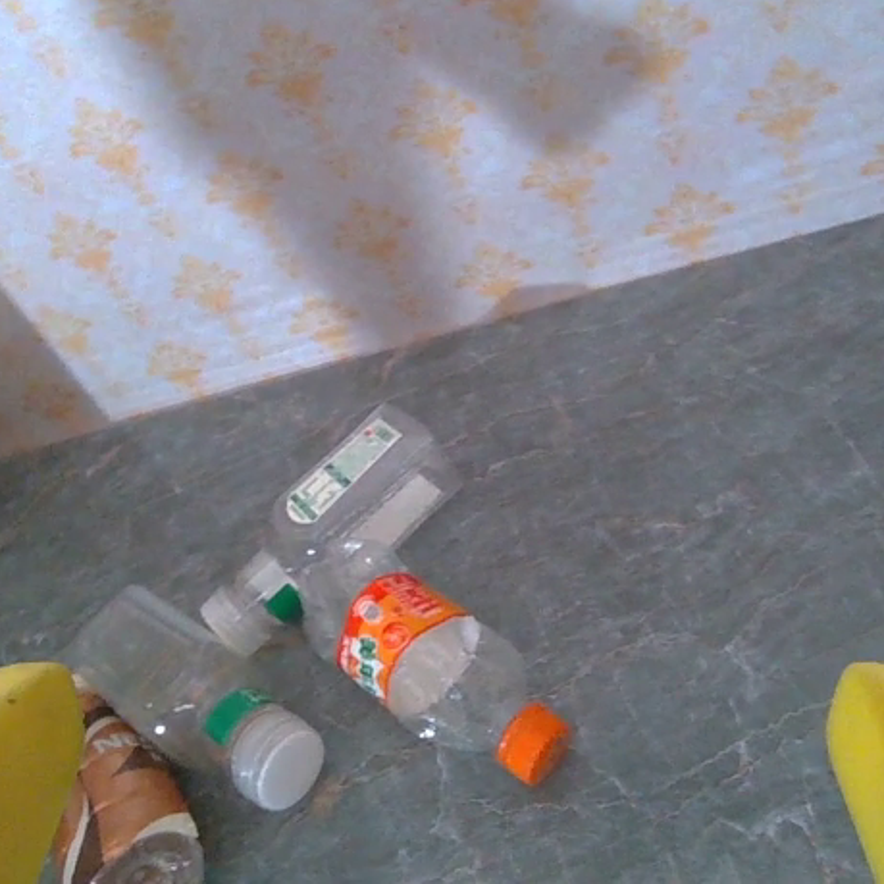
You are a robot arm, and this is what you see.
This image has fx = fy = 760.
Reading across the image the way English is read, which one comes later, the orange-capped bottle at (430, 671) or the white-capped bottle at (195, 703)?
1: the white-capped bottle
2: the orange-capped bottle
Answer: 2
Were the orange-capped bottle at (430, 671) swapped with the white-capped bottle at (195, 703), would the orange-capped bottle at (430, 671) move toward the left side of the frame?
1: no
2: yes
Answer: 2
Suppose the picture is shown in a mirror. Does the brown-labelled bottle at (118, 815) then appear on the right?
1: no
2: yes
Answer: 2
